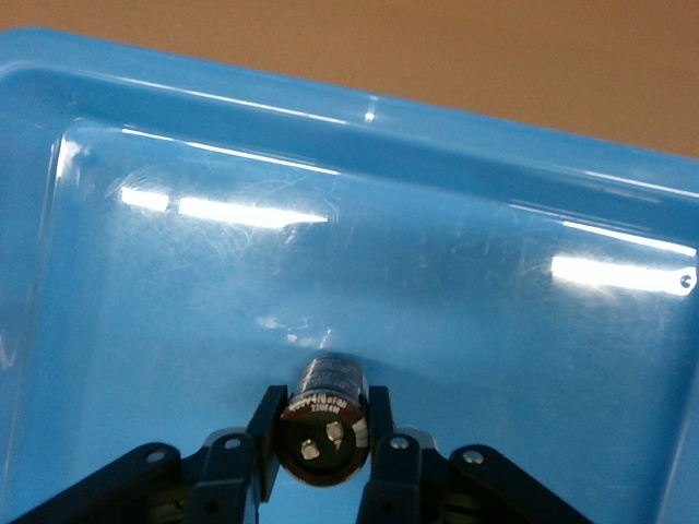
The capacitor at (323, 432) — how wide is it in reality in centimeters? 2.8 cm
